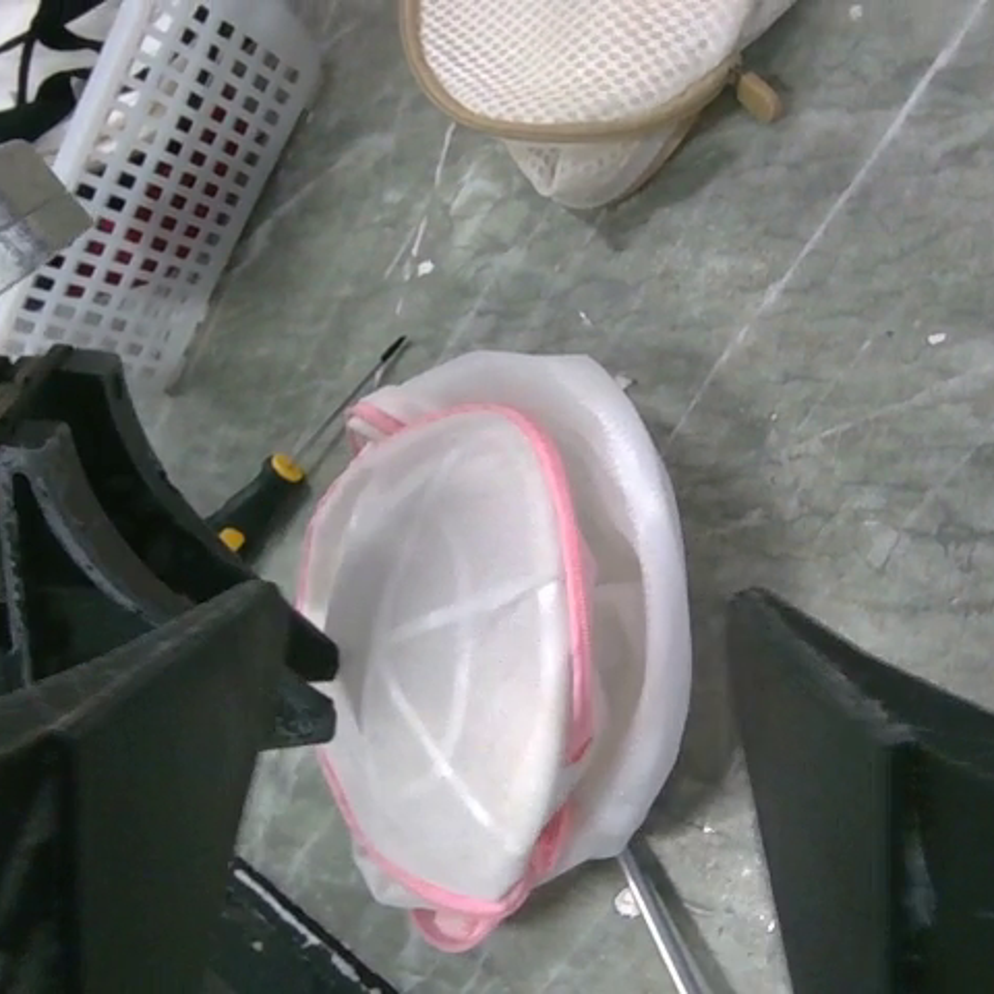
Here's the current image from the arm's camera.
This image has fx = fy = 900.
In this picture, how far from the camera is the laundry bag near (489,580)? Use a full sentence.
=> As far as I can tell, the laundry bag near (489,580) is 23.4 centimetres from the camera.
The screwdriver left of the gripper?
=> yes
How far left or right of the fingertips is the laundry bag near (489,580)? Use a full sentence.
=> The left/right gap between the gripper fingers and the laundry bag near (489,580) measures 0.8 centimetres left.
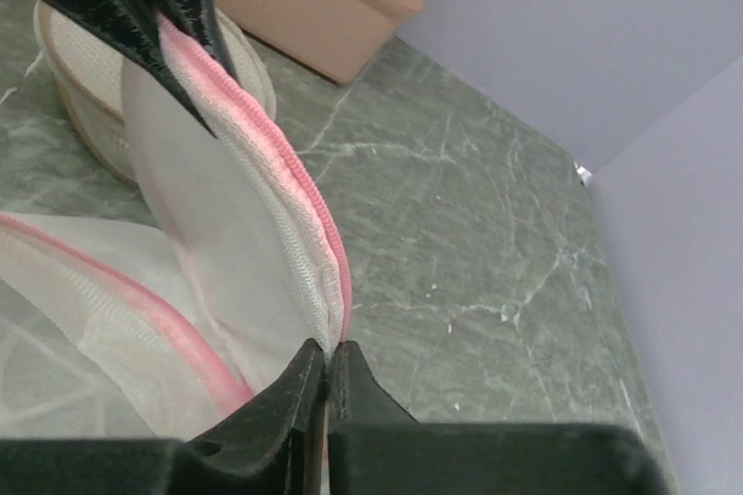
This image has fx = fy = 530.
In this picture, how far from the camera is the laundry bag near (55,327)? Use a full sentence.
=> As far as I can tell, the laundry bag near (55,327) is 25.1 centimetres from the camera.
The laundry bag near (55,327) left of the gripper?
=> yes
